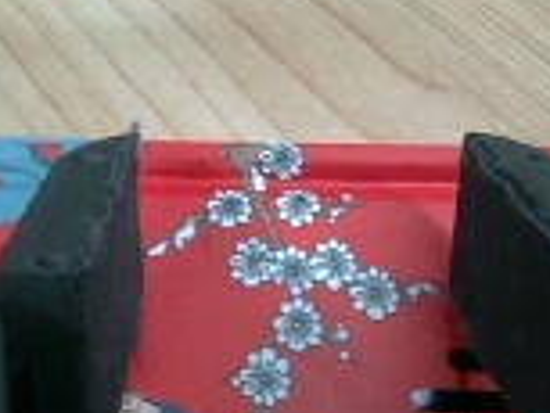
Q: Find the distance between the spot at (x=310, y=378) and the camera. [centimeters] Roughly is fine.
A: 11 cm
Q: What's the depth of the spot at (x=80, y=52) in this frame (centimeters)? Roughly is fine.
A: 14 cm
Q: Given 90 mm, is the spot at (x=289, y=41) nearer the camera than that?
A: No
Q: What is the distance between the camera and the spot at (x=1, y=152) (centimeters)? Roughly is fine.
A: 12 cm
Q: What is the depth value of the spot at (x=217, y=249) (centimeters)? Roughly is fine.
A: 11 cm
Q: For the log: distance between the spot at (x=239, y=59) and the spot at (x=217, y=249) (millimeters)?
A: 45 mm
